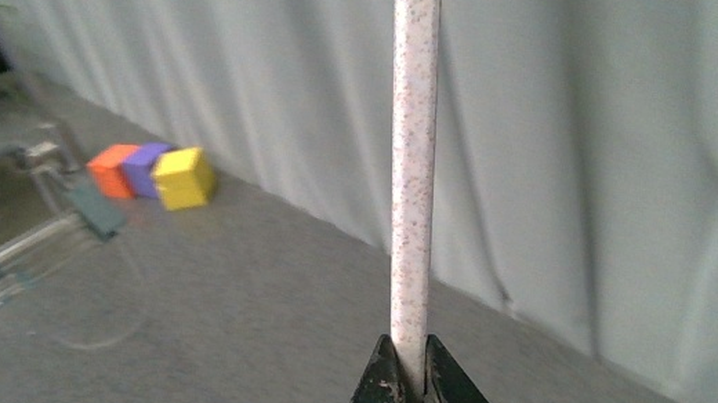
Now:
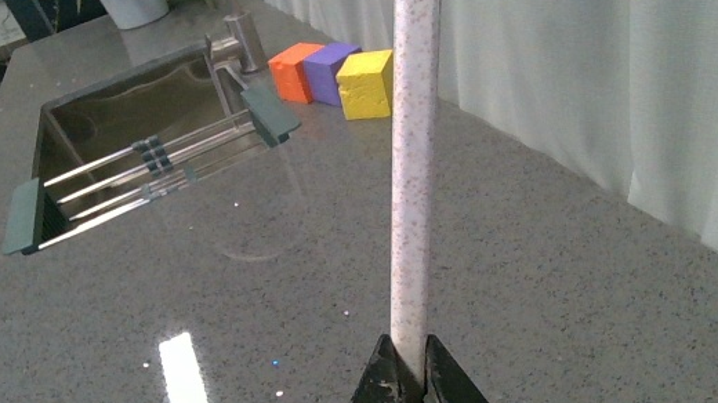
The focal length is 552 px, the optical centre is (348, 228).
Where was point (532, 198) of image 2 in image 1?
[321, 261]
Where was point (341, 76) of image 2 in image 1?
[157, 175]
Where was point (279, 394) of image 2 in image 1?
out of view
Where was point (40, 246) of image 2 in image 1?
out of view
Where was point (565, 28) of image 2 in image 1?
[320, 134]
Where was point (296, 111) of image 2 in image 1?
[121, 205]
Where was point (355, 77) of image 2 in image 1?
[170, 175]
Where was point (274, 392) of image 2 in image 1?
out of view
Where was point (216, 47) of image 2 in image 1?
[33, 153]
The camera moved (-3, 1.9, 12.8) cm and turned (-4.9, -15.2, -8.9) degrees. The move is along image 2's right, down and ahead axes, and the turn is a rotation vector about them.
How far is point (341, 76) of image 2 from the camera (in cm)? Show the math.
In image 1: (157, 175)
Lens distortion: small
Corrected for the turn = (157, 175) rotated by (4.9, 15.2, 8.9) degrees = (322, 114)
Disparity in y = 114 − 76 = 38 px
Pixels from centre = 114 − 228 = -114 px
Depth = (focal length × move down − pixels from centre × move ahead) ÷ disparity = (552 × 1.9 − (-114) × 12.8) ÷ 38 = (1048.8 − (-1459.2)) ÷ 38 = 2508 ÷ 38 = 66.0 cm
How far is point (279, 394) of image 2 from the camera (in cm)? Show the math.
In image 1: out of view, so can't triangulate
Estimated depth ≈ 38.7 cm
